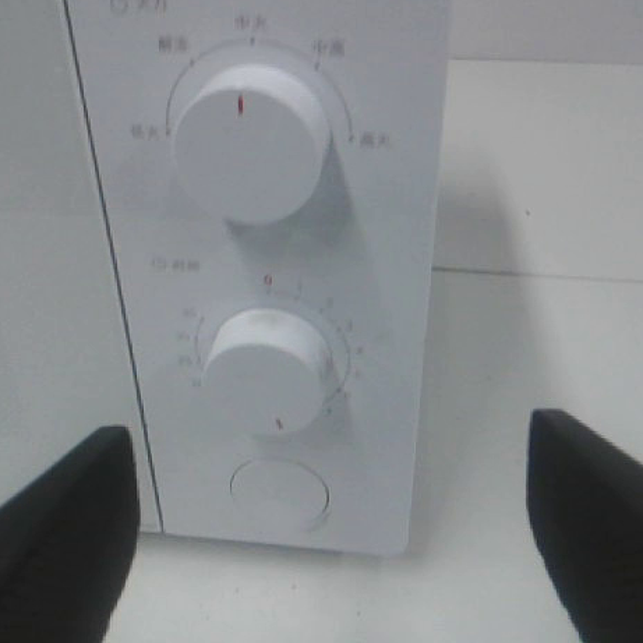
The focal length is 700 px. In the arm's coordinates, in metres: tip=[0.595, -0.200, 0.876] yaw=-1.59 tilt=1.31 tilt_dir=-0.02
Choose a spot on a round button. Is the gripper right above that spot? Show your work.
Round button: at (281, 490)
Where the gripper would land: below the picture
Gap right in the picture ≈ -0.009 m
Gap up in the picture ≈ 0.077 m
Picture right, in the arm's axes = (cos(yaw), sin(yaw)) = (cos(-1.59), sin(-1.59)) = (-0.019, -1.000)
Picture up, in the arm's axes = (-sin(yaw), cos(yaw)) = (1.000, -0.019)
Move = gap right · picture right + gap up · picture up = -0.009 · (-0.019, -1.000) + 0.077 · (1.000, -0.019) = (0.077, 0.008) m
Goal = tip + move = (0.595, -0.200) + (0.077, 0.008) = (0.672, -0.192) m
Distance to move = √(0.077² + 0.008²) = 0.077 m
Lined up (within 0.02 m)? 0.077 ≥ 0.02, so no
